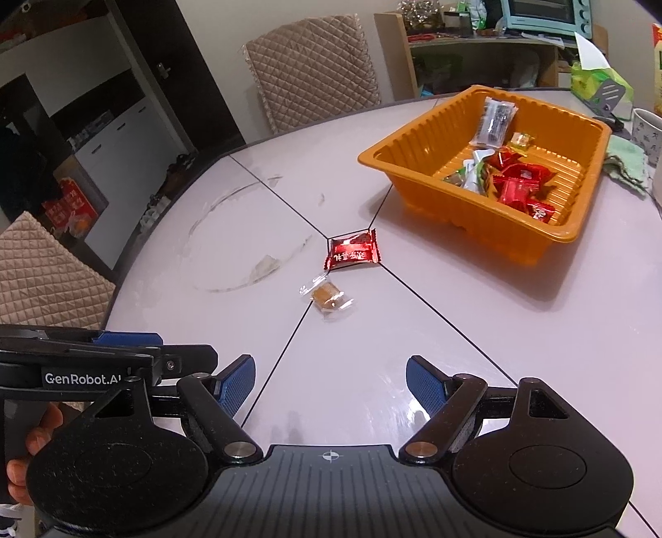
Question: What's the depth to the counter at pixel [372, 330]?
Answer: about 24.8 cm

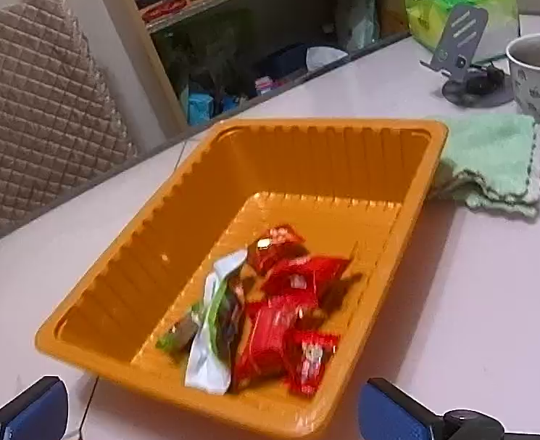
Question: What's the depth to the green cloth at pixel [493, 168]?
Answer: about 40.6 cm

